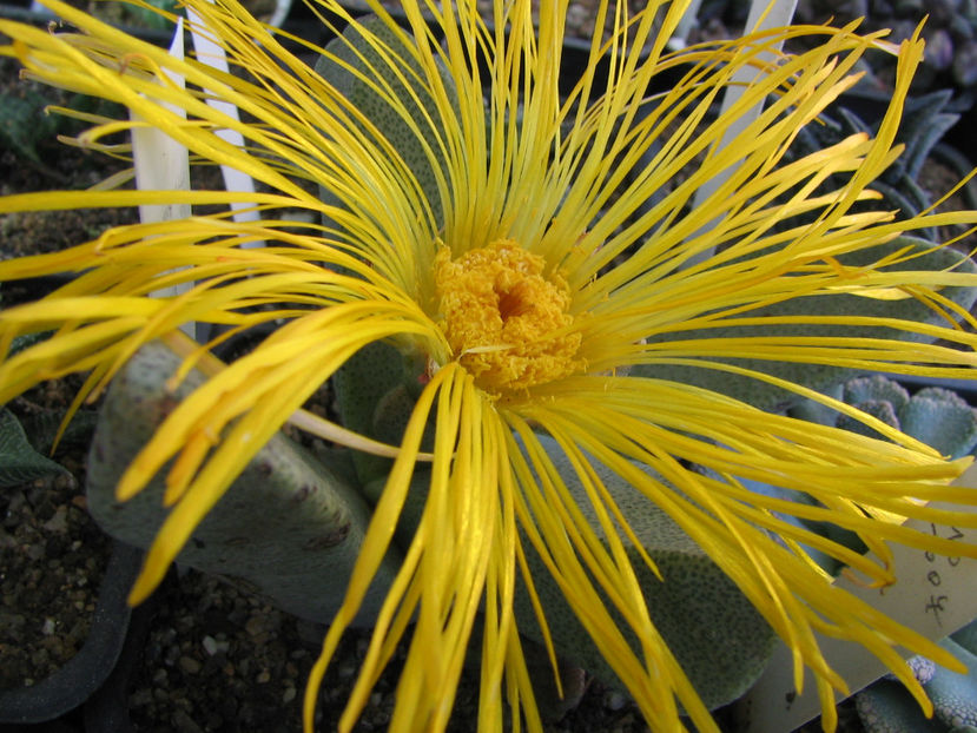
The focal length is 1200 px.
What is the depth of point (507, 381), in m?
0.139
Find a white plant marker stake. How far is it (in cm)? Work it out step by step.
Position in the image: (163, 167)
Edges: (177, 21), (189, 335)
Span in pixels = sqrt((189 - 177)**2 + (335 - 21)**2) = 314 px
Actual span ~ 3.2 cm
Distance from the camera = focal length * actual span / span in pixels = 1200 * 3.2 / 314 = 12.2 cm
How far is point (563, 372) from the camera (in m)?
0.145
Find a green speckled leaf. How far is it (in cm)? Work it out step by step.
Position in the image: (255, 513)
Edges: (99, 416), (384, 595)
Span in pixels = sqrt((384 - 99)**2 + (595 - 416)**2) = 337 px
Actual span ~ 2.9 cm
Distance from the camera = focal length * actual span / span in pixels = 1200 * 2.9 / 337 = 10.3 cm
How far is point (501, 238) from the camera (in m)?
0.157
